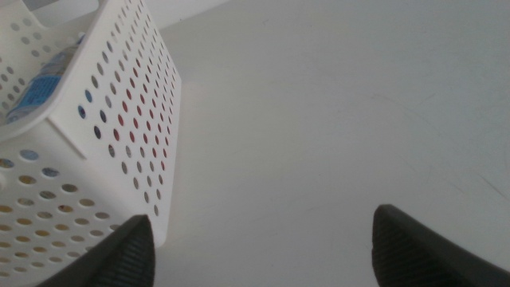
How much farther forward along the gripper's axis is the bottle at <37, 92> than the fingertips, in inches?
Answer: Looks like 6.8in.
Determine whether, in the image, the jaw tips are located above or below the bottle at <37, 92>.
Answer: The jaw tips appear below the bottle at <37, 92> in the image.
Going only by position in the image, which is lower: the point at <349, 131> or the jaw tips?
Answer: In the image, the jaw tips appear lower than the point at <349, 131>.
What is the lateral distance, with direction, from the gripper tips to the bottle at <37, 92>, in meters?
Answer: Something like 0.170m to the left.
